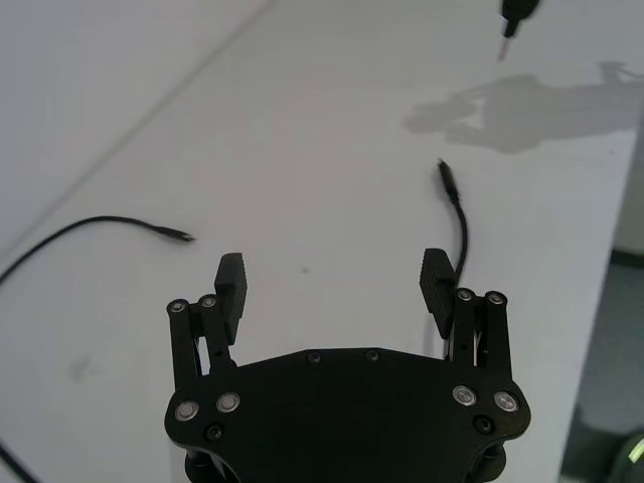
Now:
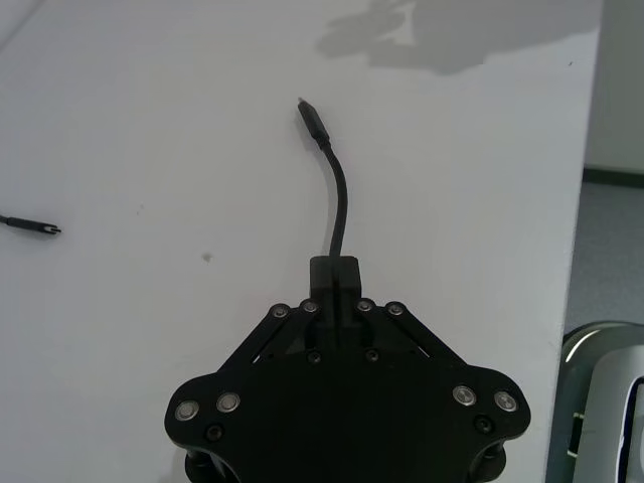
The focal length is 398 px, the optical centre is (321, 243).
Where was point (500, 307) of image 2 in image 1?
[534, 330]
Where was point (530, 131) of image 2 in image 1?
[572, 201]
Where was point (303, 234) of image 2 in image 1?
[381, 262]
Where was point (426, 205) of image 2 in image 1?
[481, 249]
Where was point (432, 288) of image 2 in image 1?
hidden
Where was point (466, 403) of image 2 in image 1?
on the gripper
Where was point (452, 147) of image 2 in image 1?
[506, 208]
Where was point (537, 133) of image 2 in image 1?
[578, 203]
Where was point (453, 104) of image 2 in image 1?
[510, 175]
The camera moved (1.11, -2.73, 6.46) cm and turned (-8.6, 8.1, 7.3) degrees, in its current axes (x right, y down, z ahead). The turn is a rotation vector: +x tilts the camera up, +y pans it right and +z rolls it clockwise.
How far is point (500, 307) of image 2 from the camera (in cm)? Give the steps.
Same point in image 1: (534, 330)
Lens distortion: small
Without the rotation = (534, 330) rotated by (8.6, -8.1, -7.3) degrees = (468, 244)
Shift in y = 244 − 307 = -63 px
Pixels from centre = 244 − 243 = 1 px
Depth = (focal length × move down − pixels from centre × move ahead) ÷ shift = (398 × (-2.73) − 1 × 6.46) ÷ (-63) = (-1086.54 − 6.46) ÷ (-63) = -1093 ÷ (-63) = 17.3 cm
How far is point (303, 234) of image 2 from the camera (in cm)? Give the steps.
Same point in image 1: (381, 262)
Lens distortion: small
Without the rotation = (381, 262) rotated by (8.6, -8.1, -7.3) degrees = (323, 198)
Shift in y = 198 − 234 = -36 px
Pixels from centre = 198 − 243 = -45 px
Depth = (focal length × move down − pixels from centre × move ahead) ÷ shift = (398 × (-2.73) − (-45) × 6.46) ÷ (-36) = (-1086.54 − (-290.7)) ÷ (-36) = -795.84 ÷ (-36) = 22.1 cm
